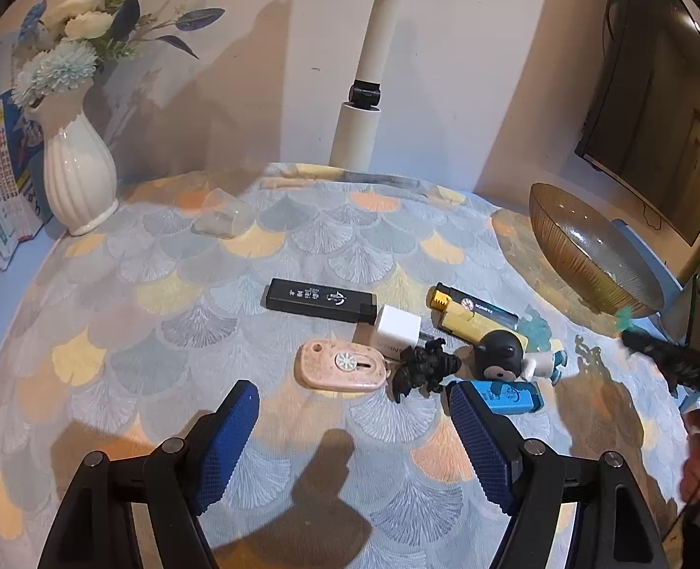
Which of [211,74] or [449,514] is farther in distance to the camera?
[211,74]

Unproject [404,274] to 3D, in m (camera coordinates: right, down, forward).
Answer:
(0.047, -0.009, 0.257)

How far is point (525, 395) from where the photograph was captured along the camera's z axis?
183 millimetres

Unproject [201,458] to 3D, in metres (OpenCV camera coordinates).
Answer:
(-0.040, 0.045, 0.063)

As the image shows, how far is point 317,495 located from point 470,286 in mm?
223

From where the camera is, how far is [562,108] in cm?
36.6

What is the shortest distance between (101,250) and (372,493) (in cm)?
29.9

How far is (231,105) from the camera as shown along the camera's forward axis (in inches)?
12.85

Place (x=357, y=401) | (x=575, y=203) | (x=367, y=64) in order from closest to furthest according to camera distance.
(x=357, y=401), (x=367, y=64), (x=575, y=203)

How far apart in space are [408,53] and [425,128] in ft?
0.393

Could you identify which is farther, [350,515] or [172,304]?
[172,304]

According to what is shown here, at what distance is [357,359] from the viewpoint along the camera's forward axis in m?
0.190

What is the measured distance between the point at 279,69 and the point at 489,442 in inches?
16.35

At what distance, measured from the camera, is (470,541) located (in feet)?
0.374

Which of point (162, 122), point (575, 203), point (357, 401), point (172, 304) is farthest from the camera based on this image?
point (575, 203)

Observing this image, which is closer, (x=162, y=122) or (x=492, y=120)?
(x=162, y=122)

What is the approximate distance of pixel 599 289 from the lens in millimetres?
251

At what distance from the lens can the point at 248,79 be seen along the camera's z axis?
12.07 inches

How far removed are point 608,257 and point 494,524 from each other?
483mm

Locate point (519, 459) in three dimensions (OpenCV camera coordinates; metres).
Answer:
(0.046, 0.046, 0.062)

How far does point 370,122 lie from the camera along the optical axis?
0.973 feet

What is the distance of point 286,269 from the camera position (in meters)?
0.244

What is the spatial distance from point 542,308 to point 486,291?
0.073m
